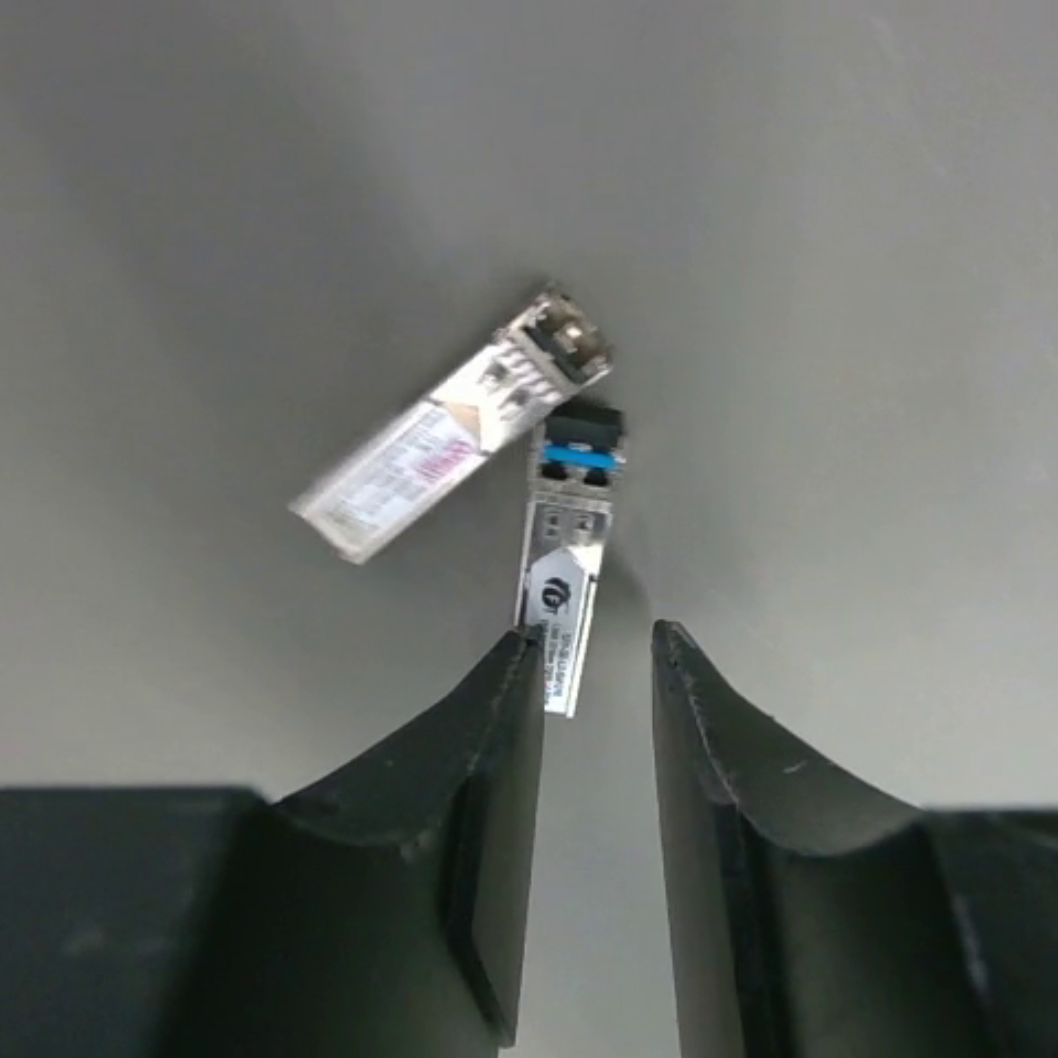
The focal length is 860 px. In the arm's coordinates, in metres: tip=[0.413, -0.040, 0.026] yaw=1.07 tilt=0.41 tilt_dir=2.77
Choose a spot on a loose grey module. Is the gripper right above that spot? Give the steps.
Loose grey module: pixel (565, 578)
Going straight down, the gripper lands at: (599, 614)
Offset right in the picture: about -0.005 m
Offset up in the picture: about 0.012 m
Picture right, in the arm's axes = (cos(yaw), sin(yaw)) = (cos(1.07), sin(1.07)) = (0.480, 0.877)
Picture up, in the arm's axes = (-sin(yaw), cos(yaw)) = (-0.877, 0.480)
Move = offset right * picture right + offset up * picture up = -0.005 * (0.480, 0.877) + 0.012 * (-0.877, 0.480) = (-0.013, 0.001) m
Goal = tip + move = (0.413, -0.040) + (-0.013, 0.001) = (0.400, -0.039) m
Length of the move = sqrt((-0.013)^2 + 0.001^2) = 0.013 m
Lined up (within 0.02 m)? 0.013 < 0.02, so yes
